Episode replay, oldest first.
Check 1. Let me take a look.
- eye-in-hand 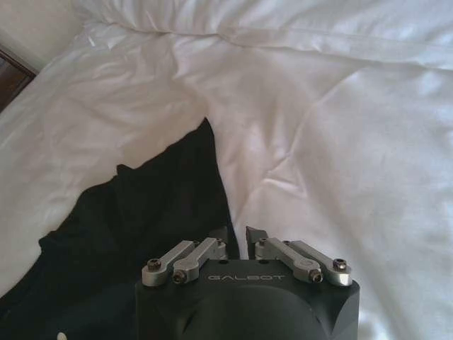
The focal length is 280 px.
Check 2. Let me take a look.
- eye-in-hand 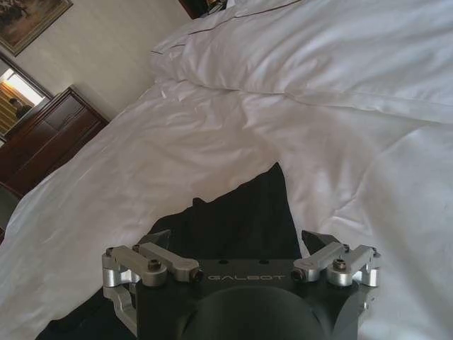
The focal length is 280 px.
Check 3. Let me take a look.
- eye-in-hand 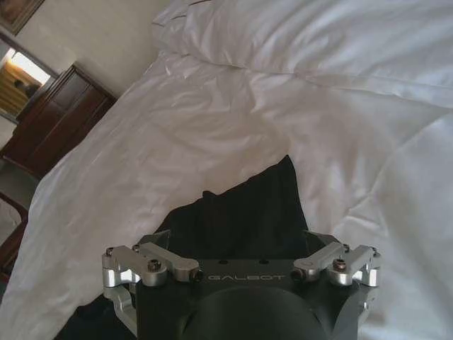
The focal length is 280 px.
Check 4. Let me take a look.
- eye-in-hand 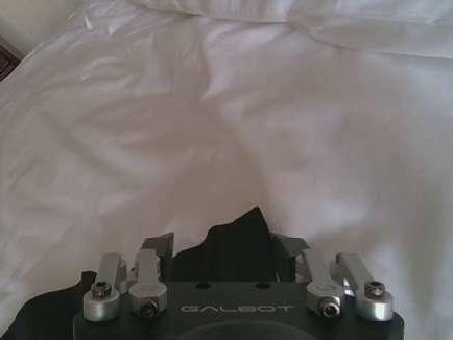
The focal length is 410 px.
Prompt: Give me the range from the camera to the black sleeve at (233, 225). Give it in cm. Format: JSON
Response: {"answer_cm": 24.4}

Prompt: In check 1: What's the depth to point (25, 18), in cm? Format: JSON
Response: {"answer_cm": 263.8}

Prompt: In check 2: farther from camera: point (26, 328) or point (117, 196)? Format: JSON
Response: {"answer": "point (117, 196)"}

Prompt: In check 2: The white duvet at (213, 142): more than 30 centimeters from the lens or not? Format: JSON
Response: {"answer": true}

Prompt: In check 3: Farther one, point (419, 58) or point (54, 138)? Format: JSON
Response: {"answer": "point (54, 138)"}

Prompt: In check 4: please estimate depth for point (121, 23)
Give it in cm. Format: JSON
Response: {"answer_cm": 79.1}

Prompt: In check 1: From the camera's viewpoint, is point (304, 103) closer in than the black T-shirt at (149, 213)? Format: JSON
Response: {"answer": true}

